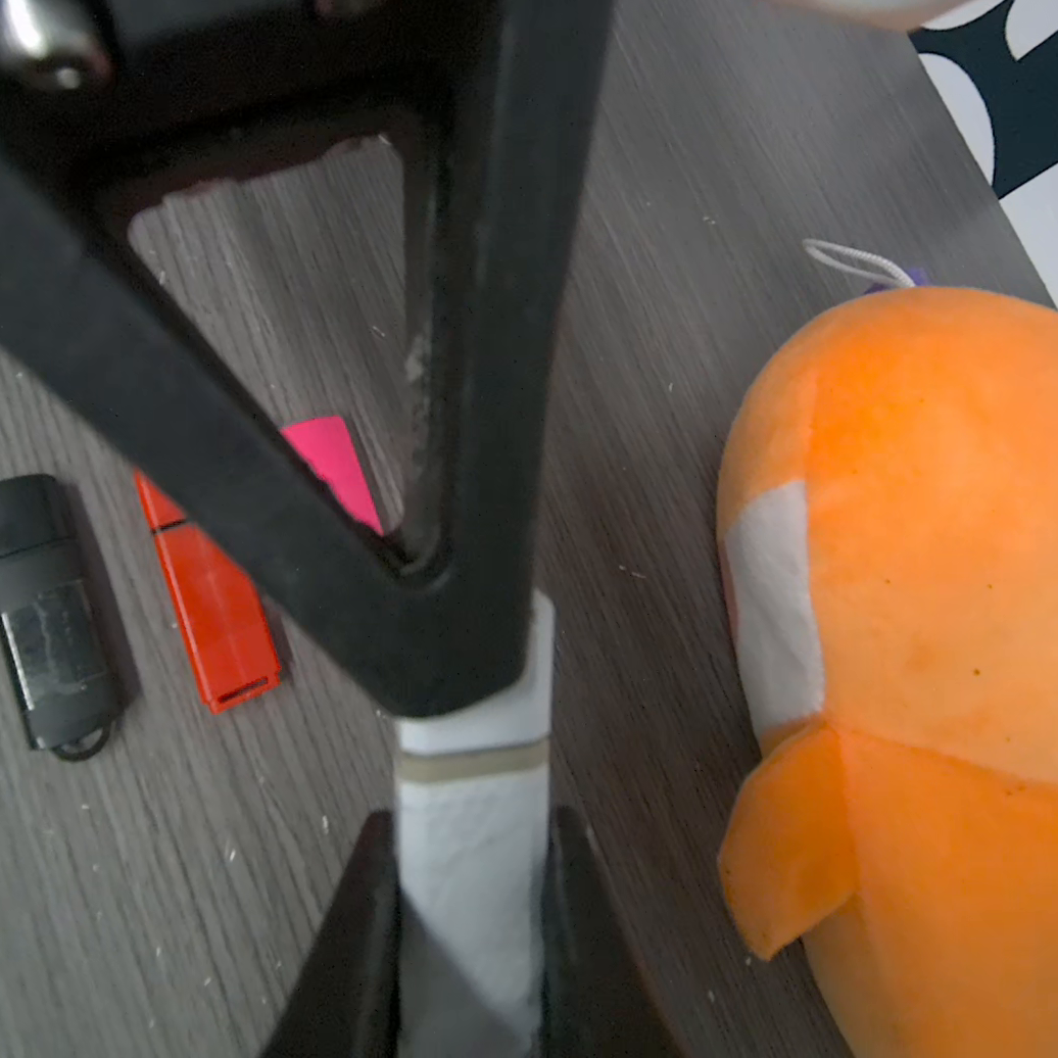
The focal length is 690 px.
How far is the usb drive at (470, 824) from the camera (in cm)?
8.0
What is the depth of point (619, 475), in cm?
21.2
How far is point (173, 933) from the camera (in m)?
0.136
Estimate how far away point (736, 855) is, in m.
0.144
